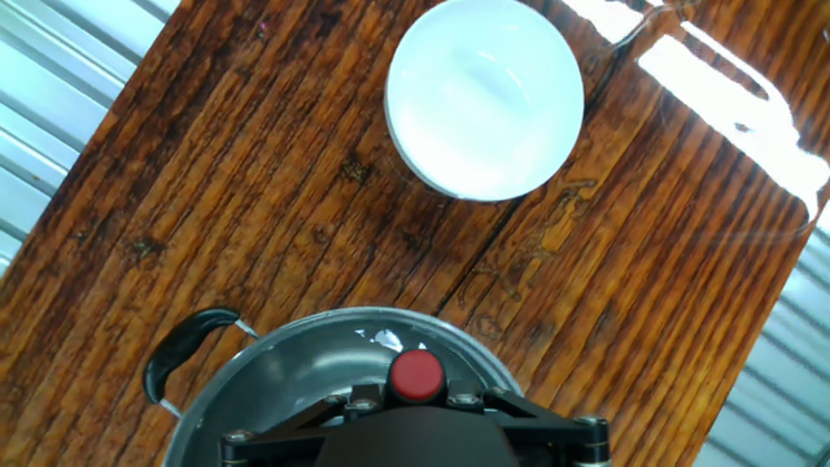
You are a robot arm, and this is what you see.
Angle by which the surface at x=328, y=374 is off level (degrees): 13 deg
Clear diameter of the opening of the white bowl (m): 0.148 metres
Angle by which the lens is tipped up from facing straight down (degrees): 11 deg
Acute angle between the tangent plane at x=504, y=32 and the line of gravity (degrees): 26 deg
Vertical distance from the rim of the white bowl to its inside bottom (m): 0.060 metres
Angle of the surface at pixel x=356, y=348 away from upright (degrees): 57 deg
